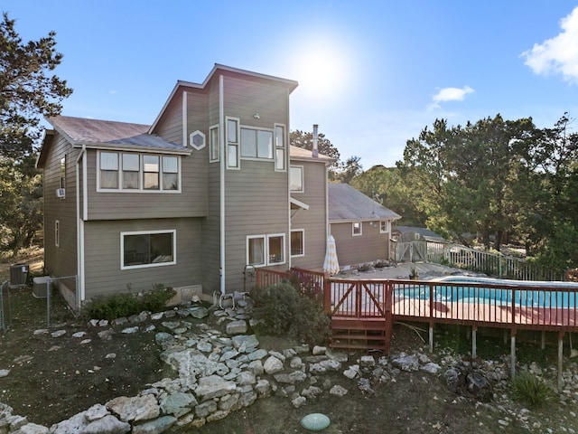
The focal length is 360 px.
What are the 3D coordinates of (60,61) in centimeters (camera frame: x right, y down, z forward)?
(-929, -635, 1457)

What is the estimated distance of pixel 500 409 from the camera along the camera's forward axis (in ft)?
24.0

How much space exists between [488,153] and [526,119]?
91.6 inches

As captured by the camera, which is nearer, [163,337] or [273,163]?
[163,337]

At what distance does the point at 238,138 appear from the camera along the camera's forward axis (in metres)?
12.0

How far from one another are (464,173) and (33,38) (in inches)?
845

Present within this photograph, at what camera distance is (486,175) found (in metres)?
19.3

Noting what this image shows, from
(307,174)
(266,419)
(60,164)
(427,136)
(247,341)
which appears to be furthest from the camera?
(427,136)

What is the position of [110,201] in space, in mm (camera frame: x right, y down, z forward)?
(-5307, -470, 10641)

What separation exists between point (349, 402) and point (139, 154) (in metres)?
9.06

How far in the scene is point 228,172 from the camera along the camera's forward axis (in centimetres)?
1185

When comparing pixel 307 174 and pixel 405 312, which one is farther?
pixel 307 174

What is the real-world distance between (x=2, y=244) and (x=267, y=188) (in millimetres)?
20832

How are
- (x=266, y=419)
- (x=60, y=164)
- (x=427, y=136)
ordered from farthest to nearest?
1. (x=427, y=136)
2. (x=60, y=164)
3. (x=266, y=419)

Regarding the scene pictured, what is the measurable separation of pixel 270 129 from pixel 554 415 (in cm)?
1081

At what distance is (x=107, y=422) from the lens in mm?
5844

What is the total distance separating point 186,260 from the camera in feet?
40.8

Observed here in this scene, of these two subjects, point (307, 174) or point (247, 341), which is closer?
point (247, 341)

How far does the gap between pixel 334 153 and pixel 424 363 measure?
47.4 metres

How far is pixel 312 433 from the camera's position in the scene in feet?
20.5

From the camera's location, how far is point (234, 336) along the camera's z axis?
945 cm

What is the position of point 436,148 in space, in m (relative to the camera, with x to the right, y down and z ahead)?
(8.93, -4.13, 21.64)

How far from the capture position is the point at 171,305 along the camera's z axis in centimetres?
1197
